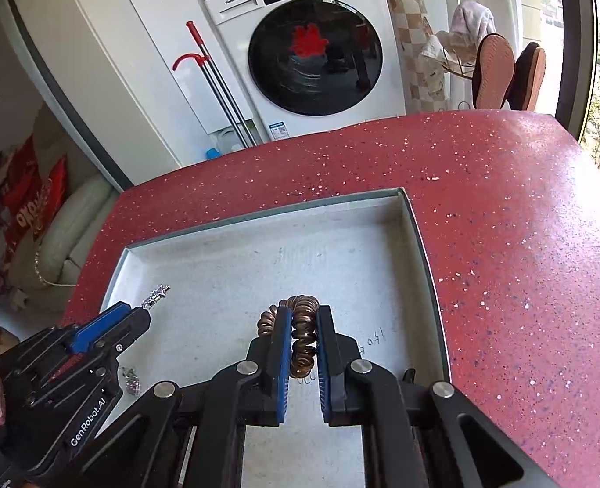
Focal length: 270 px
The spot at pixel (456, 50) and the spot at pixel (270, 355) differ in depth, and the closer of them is the spot at pixel (270, 355).
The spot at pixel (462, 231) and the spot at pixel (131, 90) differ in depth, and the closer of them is the spot at pixel (462, 231).
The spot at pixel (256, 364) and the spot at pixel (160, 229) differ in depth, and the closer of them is the spot at pixel (256, 364).
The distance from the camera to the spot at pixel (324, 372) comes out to 8 cm.
